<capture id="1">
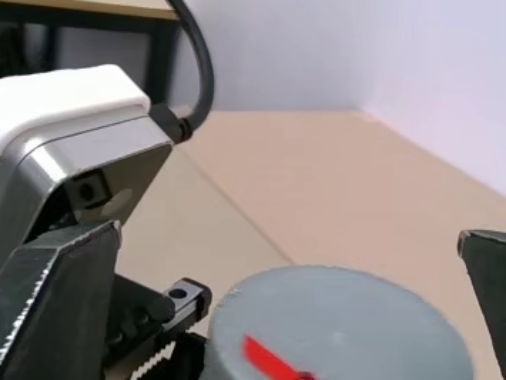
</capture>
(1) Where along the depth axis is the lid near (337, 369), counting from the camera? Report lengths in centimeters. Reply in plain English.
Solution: Somewhere near 9.1 cm.
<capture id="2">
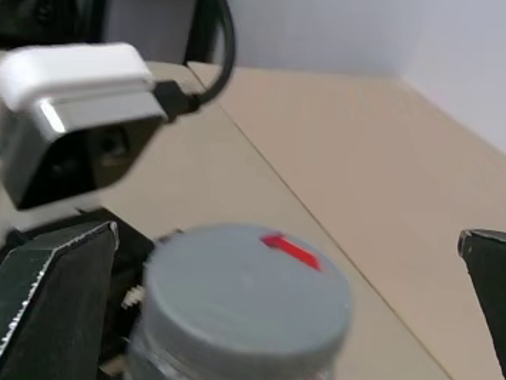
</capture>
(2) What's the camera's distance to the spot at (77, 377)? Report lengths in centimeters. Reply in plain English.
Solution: Estimated at 7.9 cm.
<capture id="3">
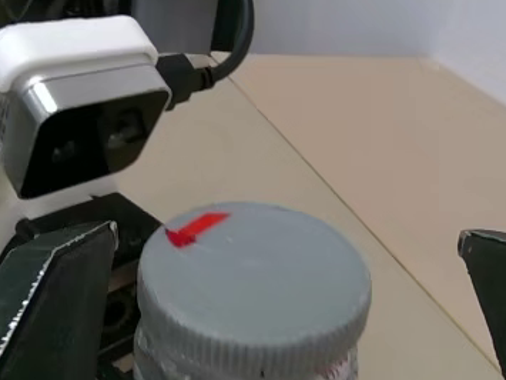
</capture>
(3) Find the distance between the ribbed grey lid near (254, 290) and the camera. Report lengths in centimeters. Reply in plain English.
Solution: The camera is 10.7 cm from the ribbed grey lid near (254, 290).
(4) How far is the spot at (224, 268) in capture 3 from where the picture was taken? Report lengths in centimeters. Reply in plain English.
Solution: Looks like 11.4 cm.
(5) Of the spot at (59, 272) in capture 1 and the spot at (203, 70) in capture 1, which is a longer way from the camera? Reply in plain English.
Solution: The spot at (203, 70) in capture 1.
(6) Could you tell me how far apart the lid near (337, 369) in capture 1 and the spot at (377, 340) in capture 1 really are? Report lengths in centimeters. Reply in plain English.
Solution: Straight line: 1.1 cm.
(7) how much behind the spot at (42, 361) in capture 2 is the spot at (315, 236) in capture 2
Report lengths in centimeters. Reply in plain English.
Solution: It's 41.8 cm deeper.
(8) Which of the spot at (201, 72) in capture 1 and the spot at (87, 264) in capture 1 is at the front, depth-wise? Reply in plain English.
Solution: the spot at (87, 264) in capture 1
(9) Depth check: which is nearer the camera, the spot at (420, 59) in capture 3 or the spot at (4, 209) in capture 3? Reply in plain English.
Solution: That's the spot at (4, 209) in capture 3.
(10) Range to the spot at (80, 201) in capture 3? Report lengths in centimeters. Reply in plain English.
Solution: That's 18.2 cm.
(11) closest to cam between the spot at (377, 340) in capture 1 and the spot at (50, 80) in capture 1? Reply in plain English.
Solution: The spot at (377, 340) in capture 1, it seems.
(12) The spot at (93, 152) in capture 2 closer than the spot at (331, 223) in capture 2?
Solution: yes
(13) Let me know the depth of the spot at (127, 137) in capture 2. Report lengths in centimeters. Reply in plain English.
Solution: The depth is 16.1 cm.
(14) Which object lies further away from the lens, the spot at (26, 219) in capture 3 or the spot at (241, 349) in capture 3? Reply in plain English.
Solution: The spot at (26, 219) in capture 3 is further away.
